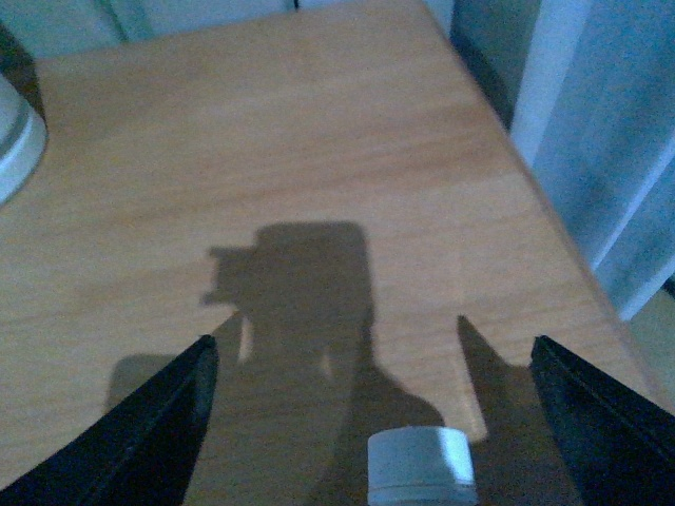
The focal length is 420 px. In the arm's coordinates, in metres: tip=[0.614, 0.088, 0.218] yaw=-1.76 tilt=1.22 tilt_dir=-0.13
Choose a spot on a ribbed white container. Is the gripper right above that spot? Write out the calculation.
Ribbed white container: pixel (22, 127)
Spot straight below the gripper: (382, 413)
Offset right in the picture ~ -0.189 m
Offset up in the picture ~ 0.156 m
Picture right, in the arm's axes = (cos(yaw), sin(yaw)) = (cos(-1.76), sin(-1.76)) = (-0.188, -0.982)
Picture up, in the arm's axes = (-sin(yaw), cos(yaw)) = (0.982, -0.188)
Move = offset right * picture right + offset up * picture up = -0.189 * (-0.188, -0.982) + 0.156 * (0.982, -0.188) = (0.189, 0.156) m
New position = tip + move = (0.614, 0.088) + (0.189, 0.156) = (0.803, 0.244) m
Length of the move = sqrt(0.189**2 + 0.156**2) = 0.245 m
Lined up (within 0.02 m)? 0.245 >= 0.02, so no
